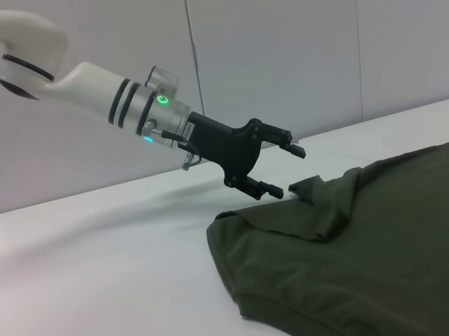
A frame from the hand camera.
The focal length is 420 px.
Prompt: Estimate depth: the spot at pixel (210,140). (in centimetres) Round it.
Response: 52 centimetres from the camera.

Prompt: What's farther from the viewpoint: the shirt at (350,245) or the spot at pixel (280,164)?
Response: The more distant is the spot at pixel (280,164).

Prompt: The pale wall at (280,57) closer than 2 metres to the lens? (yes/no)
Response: Yes

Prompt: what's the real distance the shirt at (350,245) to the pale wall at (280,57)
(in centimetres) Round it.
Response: Somewhere around 54 centimetres.

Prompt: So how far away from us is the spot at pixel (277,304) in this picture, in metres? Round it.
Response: About 0.34 metres from the camera.

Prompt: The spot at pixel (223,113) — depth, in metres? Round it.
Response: Roughly 0.85 metres from the viewpoint.

